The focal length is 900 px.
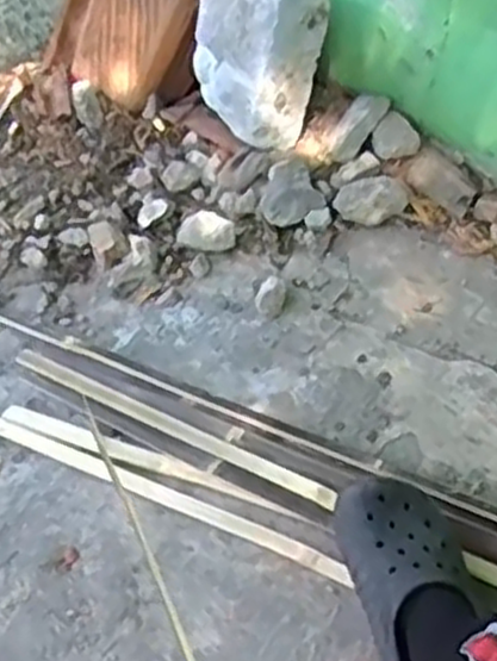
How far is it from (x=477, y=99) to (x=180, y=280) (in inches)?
19.82

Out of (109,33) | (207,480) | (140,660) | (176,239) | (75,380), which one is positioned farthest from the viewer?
(109,33)

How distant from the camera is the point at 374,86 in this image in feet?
4.72

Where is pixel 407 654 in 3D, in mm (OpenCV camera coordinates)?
(150, 306, 827)

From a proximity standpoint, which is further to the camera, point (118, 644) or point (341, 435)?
point (341, 435)

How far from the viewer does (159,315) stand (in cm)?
128.3

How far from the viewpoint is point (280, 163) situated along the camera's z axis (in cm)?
137.6

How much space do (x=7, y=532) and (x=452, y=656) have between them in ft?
1.80

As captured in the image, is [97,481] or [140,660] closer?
[140,660]

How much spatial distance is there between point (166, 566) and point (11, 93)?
94.7 centimetres

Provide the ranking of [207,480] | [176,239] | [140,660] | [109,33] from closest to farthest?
[140,660] < [207,480] < [176,239] < [109,33]

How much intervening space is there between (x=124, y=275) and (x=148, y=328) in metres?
0.10

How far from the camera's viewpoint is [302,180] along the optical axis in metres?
1.33

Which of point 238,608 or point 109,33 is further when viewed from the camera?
point 109,33

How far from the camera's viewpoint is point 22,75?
5.253ft

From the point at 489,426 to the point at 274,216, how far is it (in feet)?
1.57

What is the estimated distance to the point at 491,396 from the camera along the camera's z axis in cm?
110.8

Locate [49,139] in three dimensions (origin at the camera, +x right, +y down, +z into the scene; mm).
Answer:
(-333, -319, 1540)

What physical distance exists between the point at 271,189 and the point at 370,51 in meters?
0.27

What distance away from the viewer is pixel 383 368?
3.821 feet

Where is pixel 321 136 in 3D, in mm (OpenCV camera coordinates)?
(117, -310, 1448)

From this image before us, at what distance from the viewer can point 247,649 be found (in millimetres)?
926

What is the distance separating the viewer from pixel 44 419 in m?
1.16
